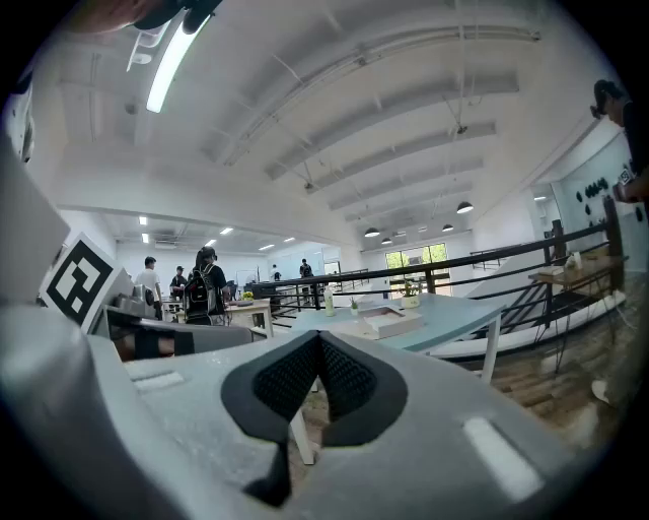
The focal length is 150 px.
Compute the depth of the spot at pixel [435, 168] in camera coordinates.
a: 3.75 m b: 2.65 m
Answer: a
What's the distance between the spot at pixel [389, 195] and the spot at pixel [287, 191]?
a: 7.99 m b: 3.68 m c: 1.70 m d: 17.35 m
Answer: b
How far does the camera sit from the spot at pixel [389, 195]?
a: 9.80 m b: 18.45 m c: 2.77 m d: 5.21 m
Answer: d
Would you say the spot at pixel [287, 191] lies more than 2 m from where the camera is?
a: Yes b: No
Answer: a
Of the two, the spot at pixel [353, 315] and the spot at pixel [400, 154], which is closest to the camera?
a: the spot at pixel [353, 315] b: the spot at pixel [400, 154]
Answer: a
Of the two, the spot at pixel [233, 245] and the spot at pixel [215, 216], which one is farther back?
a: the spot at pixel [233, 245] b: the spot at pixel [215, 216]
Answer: a
